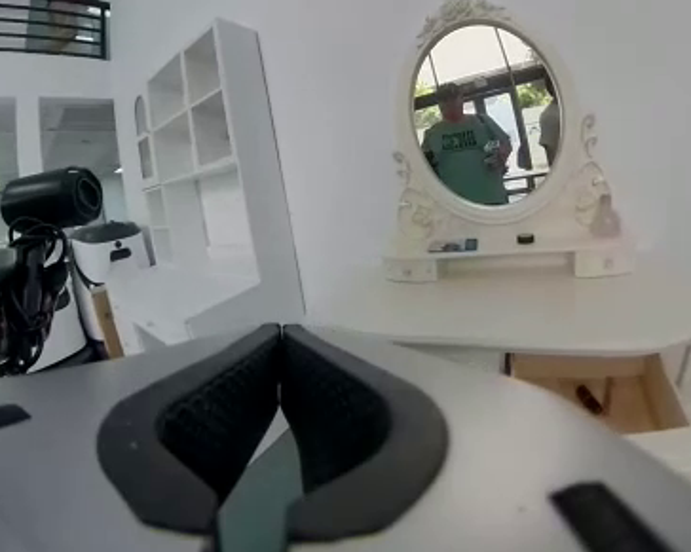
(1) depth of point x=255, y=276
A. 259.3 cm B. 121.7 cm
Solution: B
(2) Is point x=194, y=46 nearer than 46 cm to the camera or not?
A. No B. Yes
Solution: A
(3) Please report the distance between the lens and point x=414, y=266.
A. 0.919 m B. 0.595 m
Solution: A
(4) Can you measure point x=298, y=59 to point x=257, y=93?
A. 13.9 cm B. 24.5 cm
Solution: B
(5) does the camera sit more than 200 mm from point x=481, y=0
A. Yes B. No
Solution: A
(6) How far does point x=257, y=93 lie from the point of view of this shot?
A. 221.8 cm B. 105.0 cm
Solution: B
